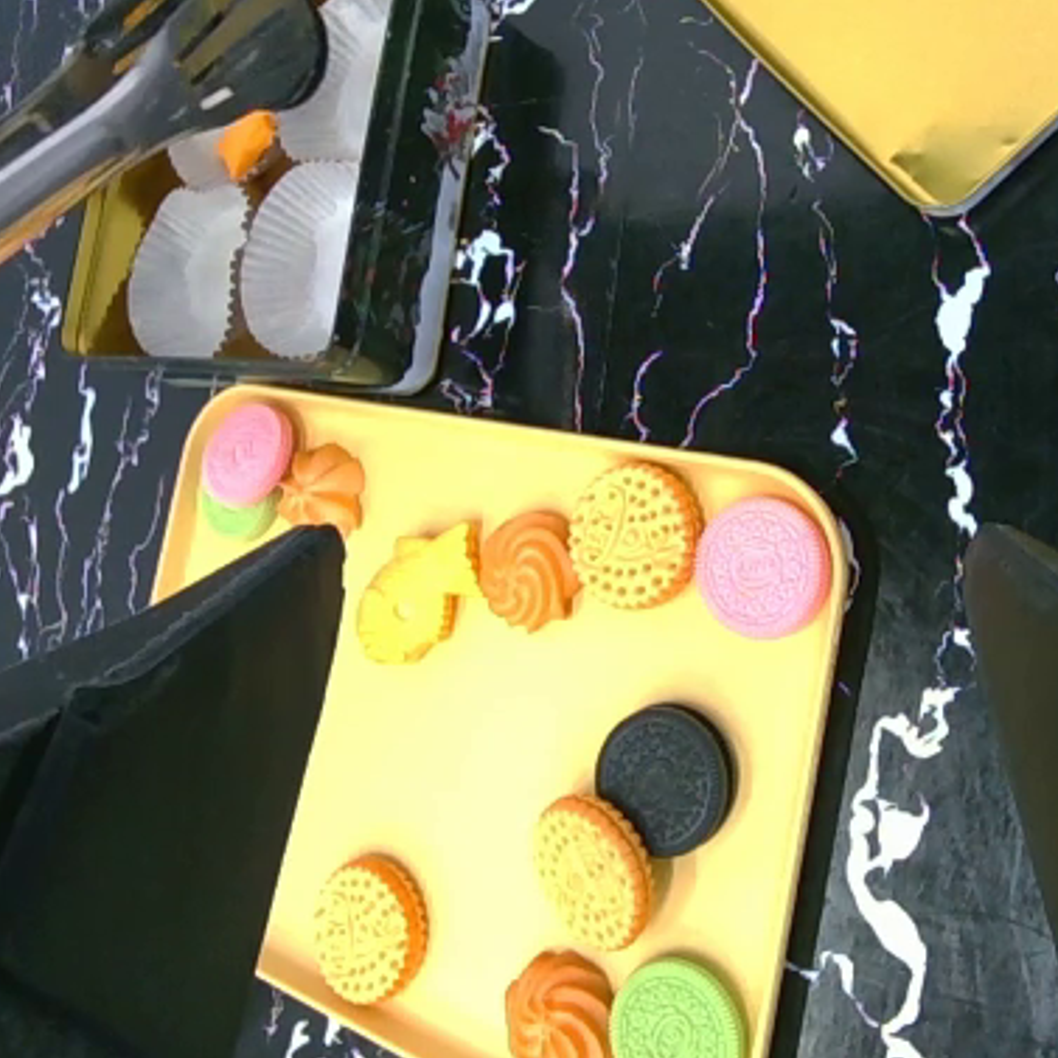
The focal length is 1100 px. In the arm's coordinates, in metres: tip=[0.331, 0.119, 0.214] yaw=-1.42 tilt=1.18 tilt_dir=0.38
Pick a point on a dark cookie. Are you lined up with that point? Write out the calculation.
Dark cookie: at (666, 761)
Spot straight below the gripper: (991, 620)
Error right in the picture ~ -0.100 m
Error up in the picture ~ -0.041 m
Picture right, in the arm's axes = (cos(yaw), sin(yaw)) = (cos(-1.42), sin(-1.42)) = (0.150, -0.989)
Picture up, in the arm's axes = (-sin(yaw), cos(yaw)) = (0.989, 0.150)
Move = error right * picture right + error up * picture up = -0.100 * (0.150, -0.989) + (-0.041) * (0.989, 0.150) = (-0.056, 0.093) m
New position = tip + move = (0.331, 0.119) + (-0.056, 0.093) = (0.275, 0.212) m
Distance to move = sqrt((-0.056)**2 + 0.093**2) = 0.109 m
Lined up (within 0.02 m)? 0.109 >= 0.02, so no
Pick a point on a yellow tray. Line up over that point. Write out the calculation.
Yellow tray: at (442, 753)
Spot straight below the gripper: (991, 620)
Error right in the picture ~ -0.200 m
Error up in the picture ~ -0.041 m
Picture right, in the arm's axes = (cos(yaw), sin(yaw)) = (cos(-1.42), sin(-1.42)) = (0.150, -0.989)
Picture up, in the arm's axes = (-sin(yaw), cos(yaw)) = (0.989, 0.150)
Move = error right * picture right + error up * picture up = -0.200 * (0.150, -0.989) + (-0.041) * (0.989, 0.150) = (-0.071, 0.192) m
New position = tip + move = (0.331, 0.119) + (-0.071, 0.192) = (0.260, 0.311) m
Distance to move = sqrt((-0.071)**2 + 0.192**2) = 0.205 m
Lined up before moving (within 0.02 m)? 0.205 >= 0.02, so no
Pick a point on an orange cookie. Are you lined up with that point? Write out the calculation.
Orange cookie: at (590, 865)
Spot straight below the gripper: (991, 620)
Error right in the picture ~ -0.124 m
Error up in the picture ~ -0.072 m
Picture right, in the arm's axes = (cos(yaw), sin(yaw)) = (cos(-1.42), sin(-1.42)) = (0.150, -0.989)
Picture up, in the arm's axes = (-sin(yaw), cos(yaw)) = (0.989, 0.150)
Move = error right * picture right + error up * picture up = -0.124 * (0.150, -0.989) + (-0.072) * (0.989, 0.150) = (-0.090, 0.112) m
New position = tip + move = (0.331, 0.119) + (-0.090, 0.112) = (0.241, 0.231) m
Distance to move = sqrt((-0.090)**2 + 0.112**2) = 0.144 m
Lined up (within 0.02 m)? 0.144 >= 0.02, so no
